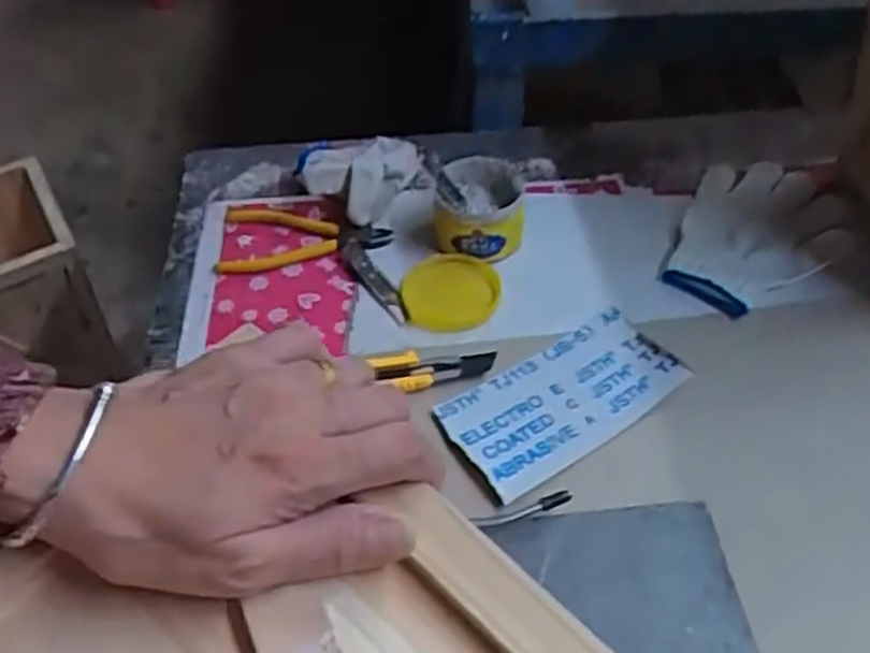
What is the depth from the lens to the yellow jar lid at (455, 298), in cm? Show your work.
Edge pixels: (398, 292), (501, 292)
Actual span across the view ≈ 8.6 cm
Span in pixels = 501 − 398 = 103 px
Focal length ≈ 830 px
Depth = focal length × actual span / span in pixels = 830 × 8.6 / 103 = 69.3 cm
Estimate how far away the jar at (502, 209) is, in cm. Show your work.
Edge pixels: (478, 155), (478, 258)
Actual span across the view ≈ 8.9 cm
Span in pixels = 258 − 155 = 103 px
Depth = focal length × actual span / span in pixels = 830 × 8.9 / 103 = 71.7 cm
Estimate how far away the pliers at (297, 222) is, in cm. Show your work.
Edge pixels: (212, 269), (392, 231)
Actual span across the view ≈ 16.4 cm
Span in pixels = √((392 − 212)² + (269 − 231)²) = 184 px
Depth = focal length × actual span / span in pixels = 830 × 16.4 / 184 = 74.0 cm
